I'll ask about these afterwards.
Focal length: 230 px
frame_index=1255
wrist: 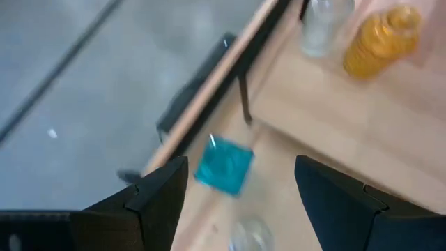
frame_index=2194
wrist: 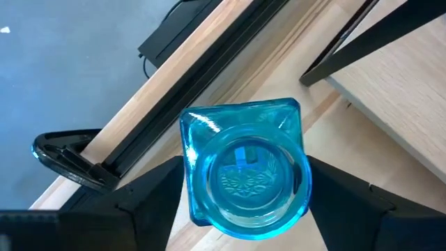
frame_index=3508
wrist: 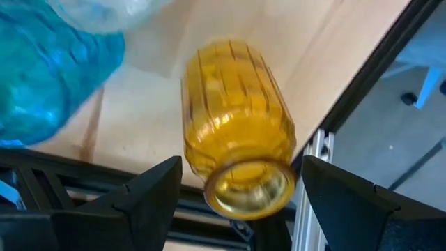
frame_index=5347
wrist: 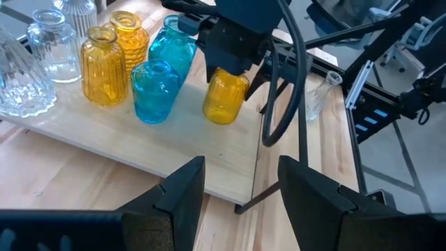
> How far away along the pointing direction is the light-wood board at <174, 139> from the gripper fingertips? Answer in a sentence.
Moving straight along its axis, the tool tip reaches the level of the light-wood board at <174, 139> after 240 millimetres.
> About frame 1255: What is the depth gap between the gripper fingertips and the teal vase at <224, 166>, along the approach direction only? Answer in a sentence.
The along-axis distance from the fingertips to the teal vase at <224, 166> works out to 176 millimetres.
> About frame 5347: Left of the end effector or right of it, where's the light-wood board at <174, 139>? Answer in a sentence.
Horizontally, the light-wood board at <174, 139> is offset from the gripper to the left.
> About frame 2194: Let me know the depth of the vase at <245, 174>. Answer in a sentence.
Seen from the camera, the vase at <245, 174> lies at a depth of 90 millimetres.
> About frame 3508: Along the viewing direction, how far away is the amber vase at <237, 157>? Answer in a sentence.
The amber vase at <237, 157> appears at a camera distance of 89 millimetres.
